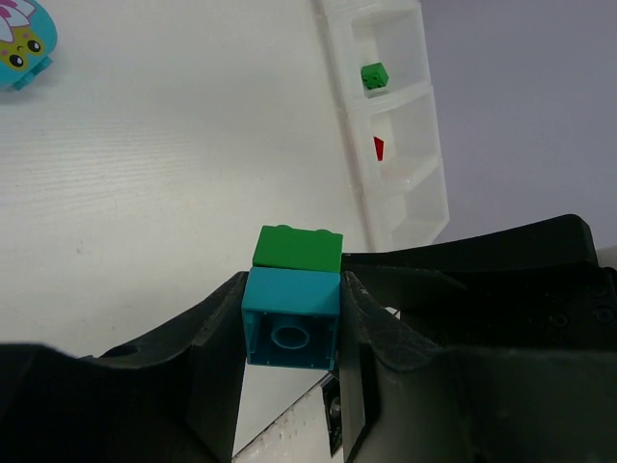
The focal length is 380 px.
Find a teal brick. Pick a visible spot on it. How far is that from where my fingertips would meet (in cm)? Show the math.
Where the fingertips would meet: pixel (290, 280), depth: about 14.9 cm
Teal brick: pixel (290, 311), depth: about 12.1 cm
Forward = object depth - fingertip depth = 12.1 - 14.9 = -2.8 cm
Right of the fingertips: about 0.1 cm
Down from the fingertips: about 0.7 cm
Total distance = sqrt(forward^2 + right^2 + down^2) = sqrt((-2.8)^2 + 0.1^2 + 0.7^2) = 2.9 cm
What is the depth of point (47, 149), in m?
0.263
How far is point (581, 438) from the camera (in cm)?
3.0
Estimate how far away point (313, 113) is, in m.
0.492
